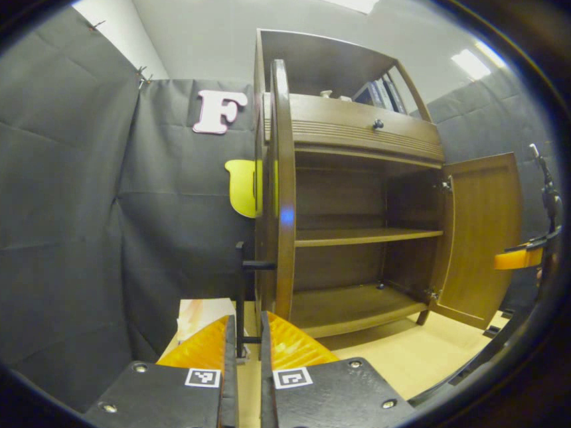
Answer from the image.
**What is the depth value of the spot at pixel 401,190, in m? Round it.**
approx. 0.31 m

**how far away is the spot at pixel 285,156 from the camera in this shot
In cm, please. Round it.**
approx. 13 cm

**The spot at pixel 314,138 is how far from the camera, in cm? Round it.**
approx. 17 cm

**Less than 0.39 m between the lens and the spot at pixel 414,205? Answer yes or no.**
yes

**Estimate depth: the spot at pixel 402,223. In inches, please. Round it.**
approx. 12 in

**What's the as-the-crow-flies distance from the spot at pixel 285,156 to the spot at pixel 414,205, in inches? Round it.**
approx. 10 in

